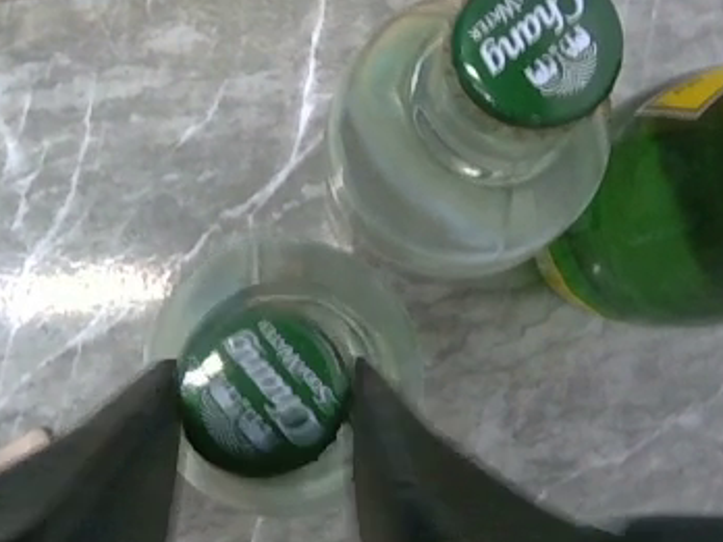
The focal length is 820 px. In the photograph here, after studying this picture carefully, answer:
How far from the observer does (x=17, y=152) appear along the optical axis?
290mm

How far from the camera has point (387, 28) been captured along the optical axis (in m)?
0.180

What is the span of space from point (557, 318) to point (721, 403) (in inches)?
2.56

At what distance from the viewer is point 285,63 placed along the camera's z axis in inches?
11.72

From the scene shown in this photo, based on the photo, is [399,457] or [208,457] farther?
[208,457]

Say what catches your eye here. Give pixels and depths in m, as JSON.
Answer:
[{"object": "green cap", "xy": [264, 385], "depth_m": 0.121}]

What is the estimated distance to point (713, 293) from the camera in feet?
0.665

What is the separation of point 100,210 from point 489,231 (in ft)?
0.545

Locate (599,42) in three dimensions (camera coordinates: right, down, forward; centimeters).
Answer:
(3.7, -3.5, 13.0)

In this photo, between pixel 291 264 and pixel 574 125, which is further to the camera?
pixel 291 264

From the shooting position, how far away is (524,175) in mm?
160

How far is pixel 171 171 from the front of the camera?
0.293 meters

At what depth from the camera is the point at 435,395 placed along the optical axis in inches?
11.56

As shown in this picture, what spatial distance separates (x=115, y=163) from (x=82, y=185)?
0.015 m

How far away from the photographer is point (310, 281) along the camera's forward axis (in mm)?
162

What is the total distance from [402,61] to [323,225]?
0.136 metres

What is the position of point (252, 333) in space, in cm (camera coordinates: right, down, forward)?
(-1.7, 1.0, 12.4)

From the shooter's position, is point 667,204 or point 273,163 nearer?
point 667,204
